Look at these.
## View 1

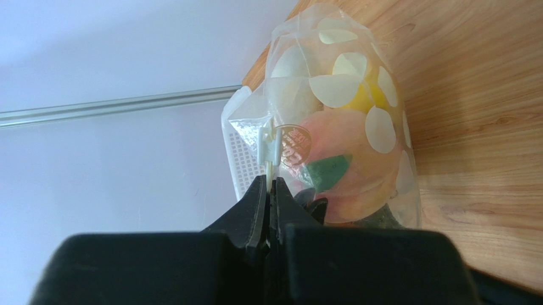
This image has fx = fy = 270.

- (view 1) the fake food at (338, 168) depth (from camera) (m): 0.165
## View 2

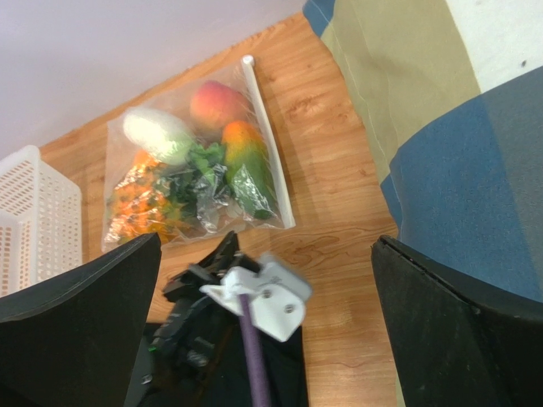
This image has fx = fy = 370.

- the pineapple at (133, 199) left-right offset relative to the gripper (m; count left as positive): 0.157
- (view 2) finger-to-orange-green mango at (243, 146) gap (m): 0.276
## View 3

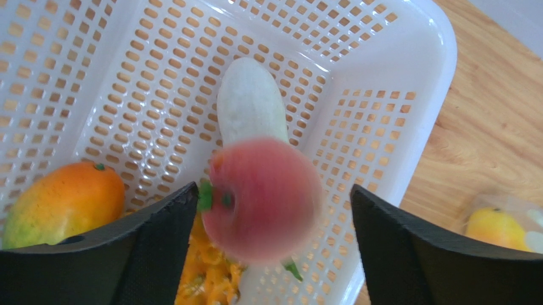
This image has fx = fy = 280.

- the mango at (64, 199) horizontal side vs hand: left
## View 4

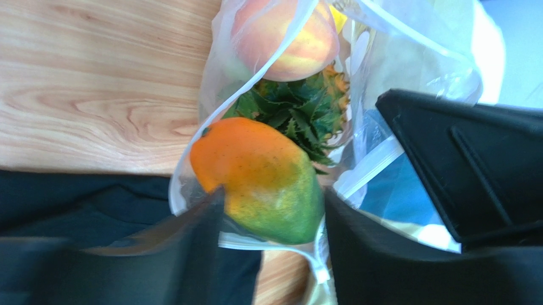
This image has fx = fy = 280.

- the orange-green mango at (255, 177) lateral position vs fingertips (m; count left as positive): 0.010
